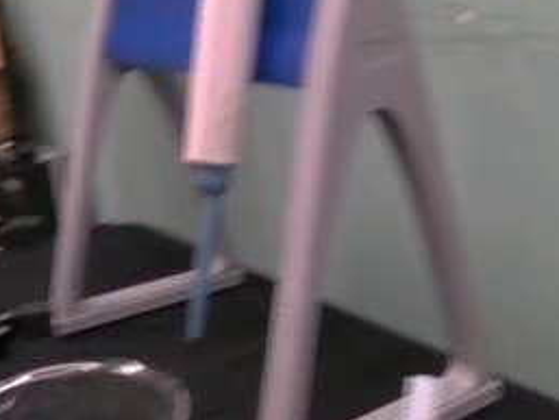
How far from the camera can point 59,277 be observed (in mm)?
648

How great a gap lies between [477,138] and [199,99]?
47.3 cm

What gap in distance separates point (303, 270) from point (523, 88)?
1.505ft

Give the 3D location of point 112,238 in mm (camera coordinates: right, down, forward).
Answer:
(-170, 28, 880)

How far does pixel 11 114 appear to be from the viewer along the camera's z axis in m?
1.25

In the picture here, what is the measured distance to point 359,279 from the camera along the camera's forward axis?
106.5cm

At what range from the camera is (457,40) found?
2.789 feet

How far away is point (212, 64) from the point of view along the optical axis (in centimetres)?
45.2

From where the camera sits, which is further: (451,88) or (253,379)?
(451,88)

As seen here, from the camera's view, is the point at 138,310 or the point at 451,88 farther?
the point at 451,88

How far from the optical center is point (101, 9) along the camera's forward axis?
62.4 cm

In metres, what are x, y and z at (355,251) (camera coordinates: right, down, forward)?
(0.094, 0.050, 1.060)

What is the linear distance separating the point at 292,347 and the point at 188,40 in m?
0.22

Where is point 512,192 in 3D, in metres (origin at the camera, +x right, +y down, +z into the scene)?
(0.231, -0.018, 0.843)

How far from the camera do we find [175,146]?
1446 mm

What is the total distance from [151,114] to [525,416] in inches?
43.06

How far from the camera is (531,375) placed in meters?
0.89

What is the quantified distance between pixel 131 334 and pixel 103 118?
0.16 m

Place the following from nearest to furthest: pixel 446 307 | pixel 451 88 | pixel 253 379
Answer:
pixel 446 307, pixel 253 379, pixel 451 88

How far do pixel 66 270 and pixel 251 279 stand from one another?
16.5 cm

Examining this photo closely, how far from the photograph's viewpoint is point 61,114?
1769 mm

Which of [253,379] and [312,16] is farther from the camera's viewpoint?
[253,379]

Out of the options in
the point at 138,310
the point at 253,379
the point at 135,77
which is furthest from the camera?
the point at 135,77
